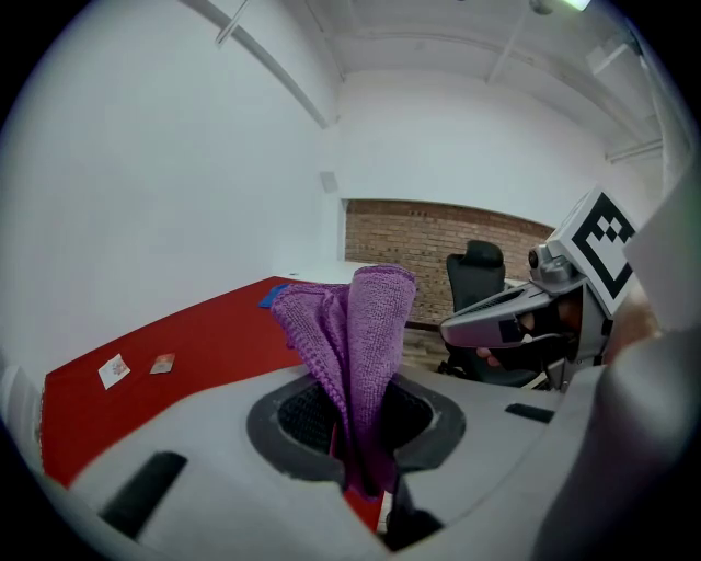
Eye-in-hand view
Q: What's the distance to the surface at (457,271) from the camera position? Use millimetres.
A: 1062 mm
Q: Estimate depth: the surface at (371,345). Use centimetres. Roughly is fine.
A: 8 cm
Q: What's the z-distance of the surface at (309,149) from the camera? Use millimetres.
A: 1186 mm
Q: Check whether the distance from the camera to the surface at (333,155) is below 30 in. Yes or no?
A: No
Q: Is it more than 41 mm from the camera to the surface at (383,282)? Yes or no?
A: Yes
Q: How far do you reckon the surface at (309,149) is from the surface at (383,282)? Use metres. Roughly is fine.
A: 1.61 m
